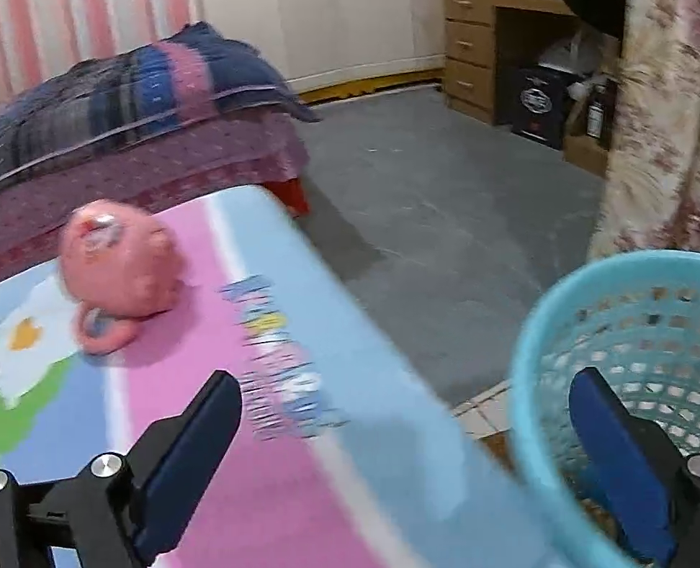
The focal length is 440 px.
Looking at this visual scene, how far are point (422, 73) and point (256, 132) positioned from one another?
75.98 inches

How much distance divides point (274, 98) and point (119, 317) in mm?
796

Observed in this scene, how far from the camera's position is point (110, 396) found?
24.2 cm

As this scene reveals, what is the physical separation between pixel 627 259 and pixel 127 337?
33.8cm

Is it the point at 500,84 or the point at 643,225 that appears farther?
the point at 500,84

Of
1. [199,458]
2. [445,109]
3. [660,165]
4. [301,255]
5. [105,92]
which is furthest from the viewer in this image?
[445,109]

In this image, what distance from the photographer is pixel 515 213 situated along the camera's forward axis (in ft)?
4.16

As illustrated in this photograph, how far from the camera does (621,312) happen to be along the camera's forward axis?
10.67 inches

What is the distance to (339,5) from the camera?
210.7cm

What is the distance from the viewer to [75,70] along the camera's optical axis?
1.95 metres

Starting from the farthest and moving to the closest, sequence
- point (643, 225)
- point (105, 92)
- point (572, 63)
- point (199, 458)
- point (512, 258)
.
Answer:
point (572, 63) → point (512, 258) → point (105, 92) → point (643, 225) → point (199, 458)

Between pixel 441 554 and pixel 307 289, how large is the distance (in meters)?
0.19

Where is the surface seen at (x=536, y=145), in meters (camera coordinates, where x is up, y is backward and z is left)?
(0.568, -1.657, -0.763)

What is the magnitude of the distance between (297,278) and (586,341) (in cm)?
20.6

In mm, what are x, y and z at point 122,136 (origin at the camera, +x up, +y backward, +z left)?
(316, -866, 517)

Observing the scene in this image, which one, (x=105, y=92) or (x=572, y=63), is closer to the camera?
(x=105, y=92)

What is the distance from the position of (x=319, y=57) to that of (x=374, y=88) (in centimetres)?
39.2

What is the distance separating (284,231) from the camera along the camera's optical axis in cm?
36.4

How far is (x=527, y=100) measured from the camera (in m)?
1.65

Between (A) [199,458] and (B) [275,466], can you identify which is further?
(B) [275,466]

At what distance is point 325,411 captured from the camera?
0.719 ft

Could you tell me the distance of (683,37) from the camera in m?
0.41

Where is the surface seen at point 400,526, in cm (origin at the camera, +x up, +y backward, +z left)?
(-10.4, -16.9, -1.9)
